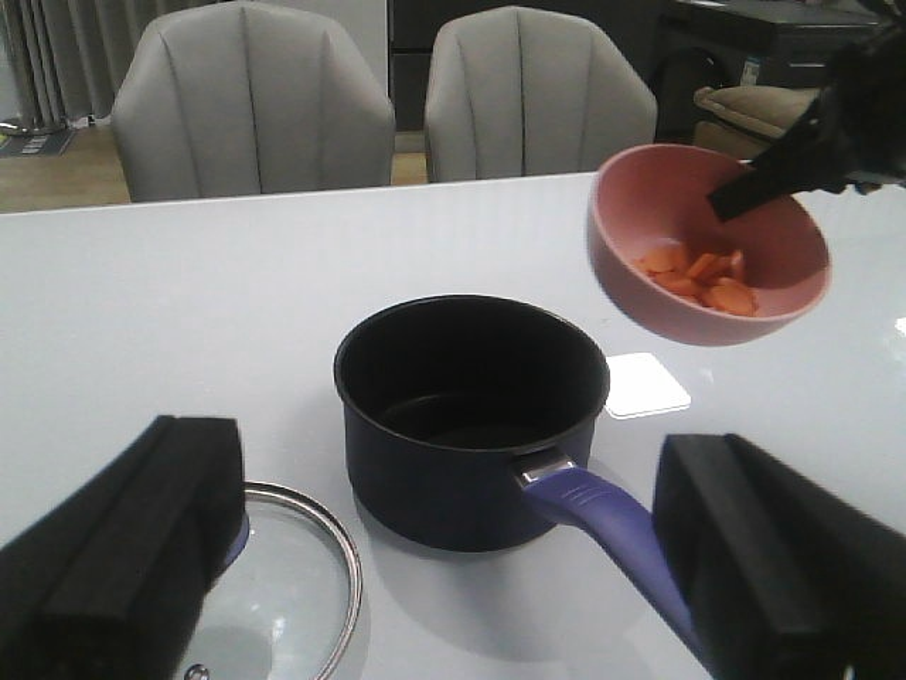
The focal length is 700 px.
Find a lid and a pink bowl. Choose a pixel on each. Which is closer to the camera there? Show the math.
Lid: at (281, 609), depth ≈ 37.9 cm
Pink bowl: at (649, 194), depth ≈ 42.4 cm
Depths: 37.9 < 42.4
Closer to the camera: lid
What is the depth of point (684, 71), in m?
2.004
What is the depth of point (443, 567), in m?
0.406
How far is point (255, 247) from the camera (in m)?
0.760
